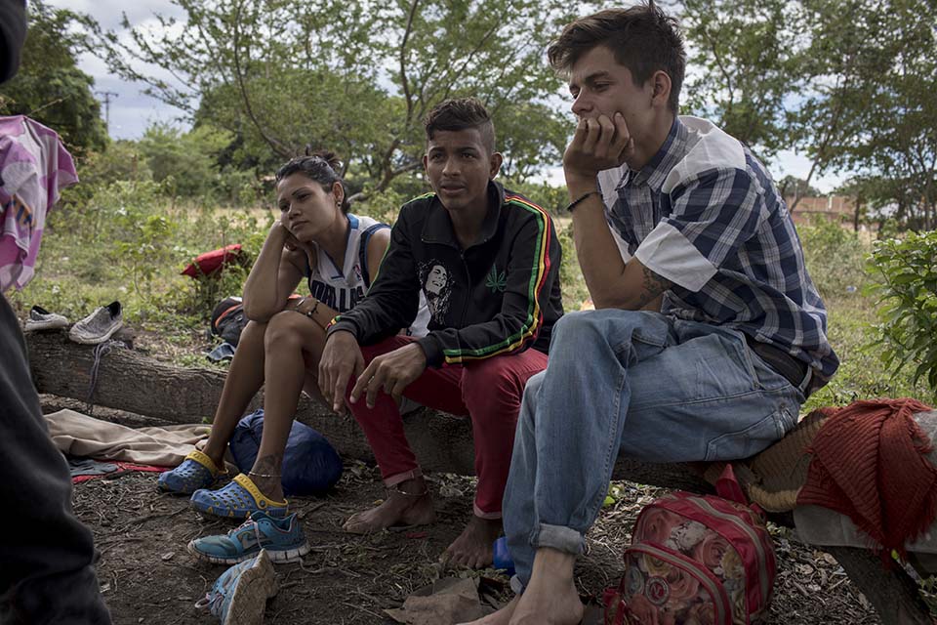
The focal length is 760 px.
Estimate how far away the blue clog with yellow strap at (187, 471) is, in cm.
326.4
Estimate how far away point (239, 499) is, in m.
2.83
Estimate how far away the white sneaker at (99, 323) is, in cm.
417.6
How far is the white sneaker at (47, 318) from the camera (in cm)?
409.0
